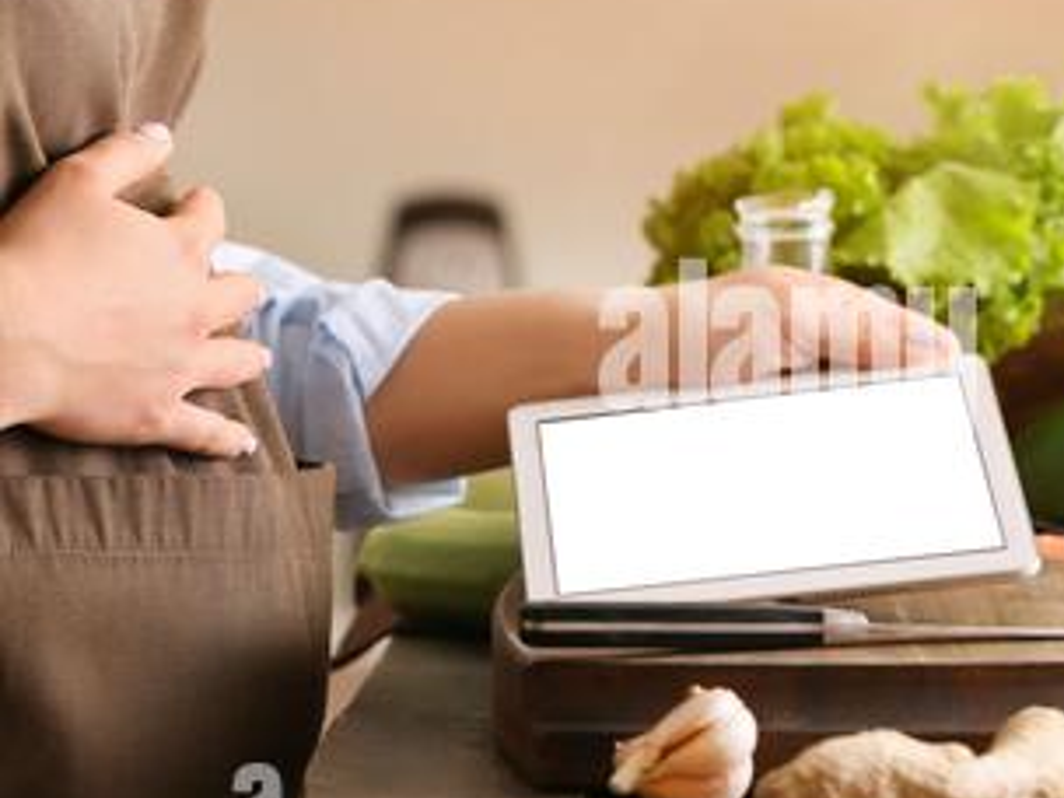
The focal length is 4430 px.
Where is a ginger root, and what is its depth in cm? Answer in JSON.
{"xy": [936, 782], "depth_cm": 160.2}
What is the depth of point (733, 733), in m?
1.642
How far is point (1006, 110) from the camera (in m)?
2.401
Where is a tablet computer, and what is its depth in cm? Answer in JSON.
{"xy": [768, 491], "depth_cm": 176.0}
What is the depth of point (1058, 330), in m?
2.321
